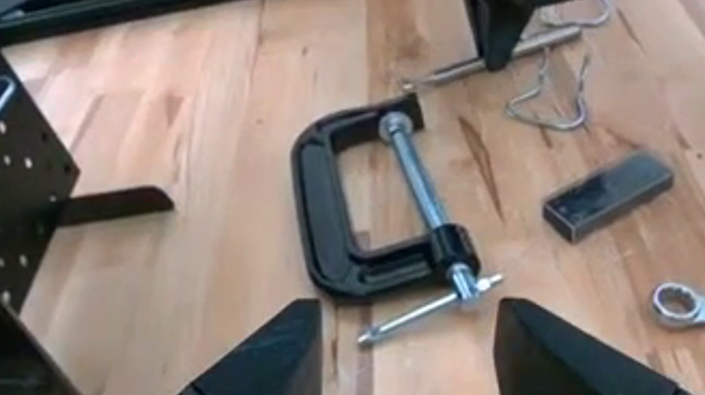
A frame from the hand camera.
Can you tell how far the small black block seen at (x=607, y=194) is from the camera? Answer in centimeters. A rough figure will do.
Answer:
approximately 35 centimetres
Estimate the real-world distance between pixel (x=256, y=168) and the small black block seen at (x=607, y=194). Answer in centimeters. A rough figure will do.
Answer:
approximately 21 centimetres
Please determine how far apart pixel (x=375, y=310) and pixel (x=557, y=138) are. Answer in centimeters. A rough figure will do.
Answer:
approximately 16 centimetres
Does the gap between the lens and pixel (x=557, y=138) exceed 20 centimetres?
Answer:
yep
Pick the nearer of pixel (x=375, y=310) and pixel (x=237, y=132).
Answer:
pixel (x=375, y=310)
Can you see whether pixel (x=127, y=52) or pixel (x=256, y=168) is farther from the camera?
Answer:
pixel (x=127, y=52)
